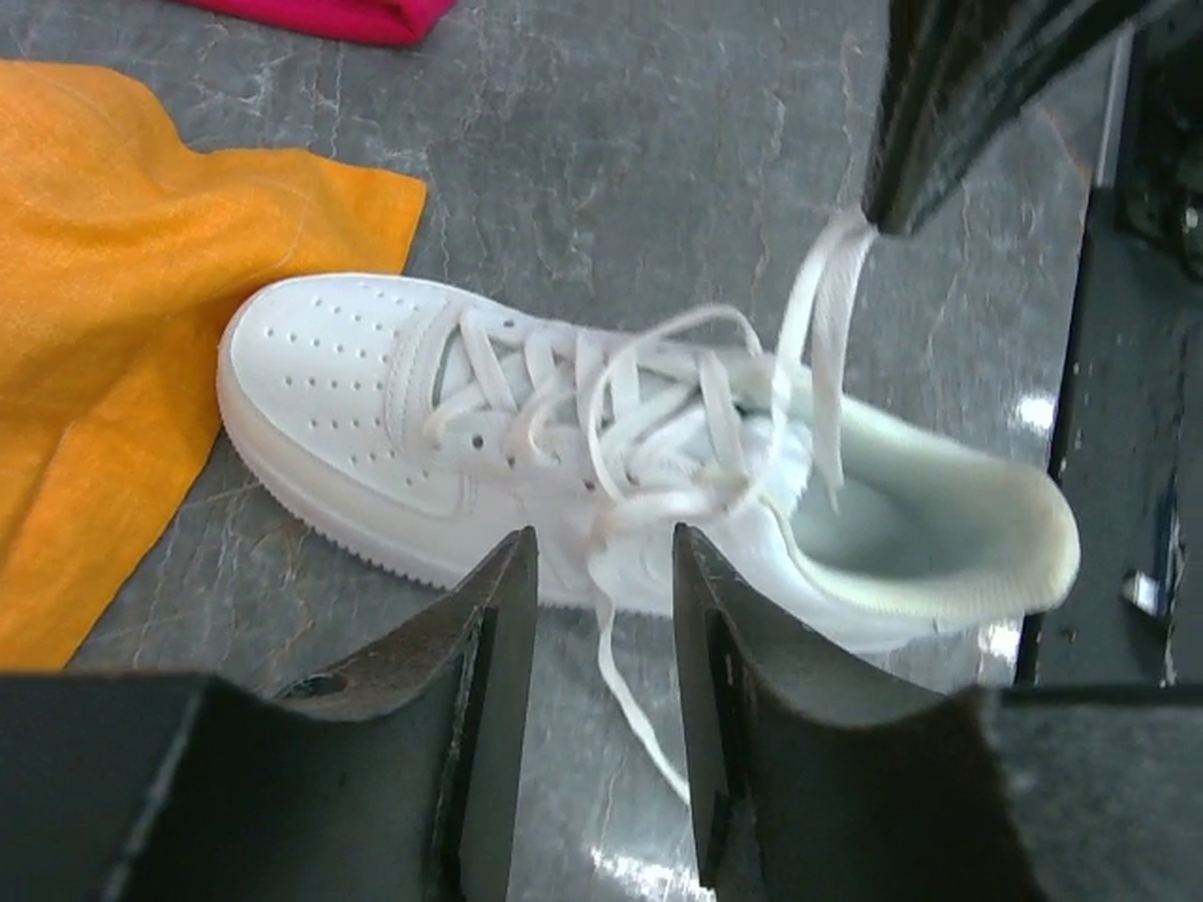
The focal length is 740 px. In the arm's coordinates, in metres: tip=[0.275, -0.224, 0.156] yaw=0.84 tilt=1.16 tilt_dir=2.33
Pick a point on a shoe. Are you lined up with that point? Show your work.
Shoe: pixel (420, 418)
Going straight down, the gripper lands at: (547, 600)
Offset right in the image ≈ -0.046 m
Offset up in the image ≈ 0.050 m
Image right, in the arm's axes = (cos(yaw), sin(yaw)) = (cos(0.84), sin(0.84)) = (0.667, 0.745)
Image up, in the arm's axes = (-sin(yaw), cos(yaw)) = (-0.745, 0.667)
Move = offset right × image right + offset up × image up = -0.046 × (0.667, 0.745) + 0.050 × (-0.745, 0.667) = (-0.068, -0.001) m
Target = tip + move = (0.275, -0.224) + (-0.068, -0.001) = (0.207, -0.225) m
Length of the move = √((-0.068)² + (-0.001)²) = 0.068 m
Lined up (within 0.02 m)? 0.068 ≥ 0.02, so no
